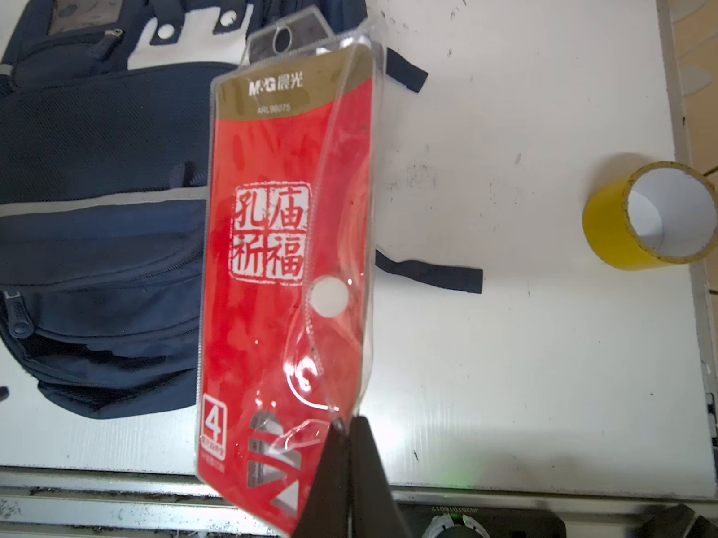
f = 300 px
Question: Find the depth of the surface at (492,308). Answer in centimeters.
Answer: It's about 32.8 cm away.

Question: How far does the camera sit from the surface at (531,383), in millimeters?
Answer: 317 mm or so.

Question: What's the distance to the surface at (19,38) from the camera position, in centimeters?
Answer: Its depth is about 29.9 cm.

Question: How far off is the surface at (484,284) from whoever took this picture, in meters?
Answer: That's 0.332 m.

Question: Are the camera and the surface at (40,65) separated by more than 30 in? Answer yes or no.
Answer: no

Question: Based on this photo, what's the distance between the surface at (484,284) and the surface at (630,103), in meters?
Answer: Straight line: 0.274 m.

